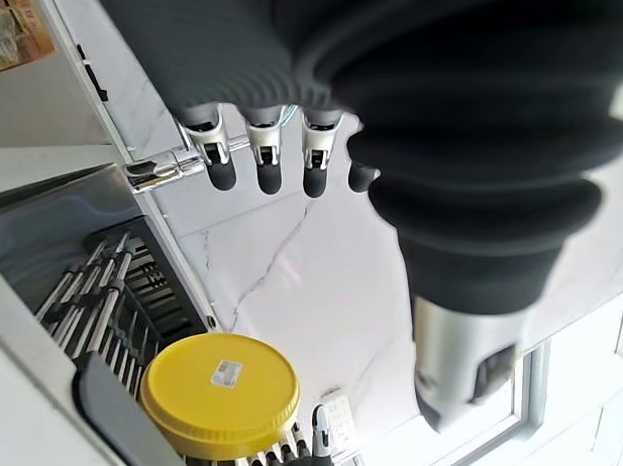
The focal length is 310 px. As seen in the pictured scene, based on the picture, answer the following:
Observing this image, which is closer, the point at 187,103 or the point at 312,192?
the point at 187,103

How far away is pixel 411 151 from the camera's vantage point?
6.9cm

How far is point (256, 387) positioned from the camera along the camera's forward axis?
37.3cm

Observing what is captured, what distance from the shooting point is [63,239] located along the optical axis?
430 millimetres

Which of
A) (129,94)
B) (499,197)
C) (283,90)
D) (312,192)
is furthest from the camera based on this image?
(129,94)

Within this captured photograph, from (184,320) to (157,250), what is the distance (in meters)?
0.126

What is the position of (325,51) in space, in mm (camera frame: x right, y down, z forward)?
(3, -40, 72)

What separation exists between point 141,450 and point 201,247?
51.7 cm

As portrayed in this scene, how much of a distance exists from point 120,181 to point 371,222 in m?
0.539

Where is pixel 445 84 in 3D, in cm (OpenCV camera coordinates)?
(2.5, -2.7, 5.9)

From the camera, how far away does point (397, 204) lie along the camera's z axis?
0.268 feet

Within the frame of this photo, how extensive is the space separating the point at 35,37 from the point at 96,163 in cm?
22.6

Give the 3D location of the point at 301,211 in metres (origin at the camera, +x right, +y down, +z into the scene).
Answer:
(-0.024, -0.049, 0.722)

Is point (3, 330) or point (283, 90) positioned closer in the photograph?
point (283, 90)

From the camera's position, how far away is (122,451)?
0.158 meters

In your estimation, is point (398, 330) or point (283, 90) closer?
point (283, 90)

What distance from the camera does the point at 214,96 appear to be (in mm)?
107

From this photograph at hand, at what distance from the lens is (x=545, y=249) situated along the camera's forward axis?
7.2 centimetres

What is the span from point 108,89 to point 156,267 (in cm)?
31.5

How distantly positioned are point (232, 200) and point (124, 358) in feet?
1.215

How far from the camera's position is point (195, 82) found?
0.101 meters

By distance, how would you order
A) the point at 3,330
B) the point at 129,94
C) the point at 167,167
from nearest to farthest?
the point at 3,330 < the point at 167,167 < the point at 129,94

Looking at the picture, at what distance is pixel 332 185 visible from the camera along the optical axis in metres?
0.731
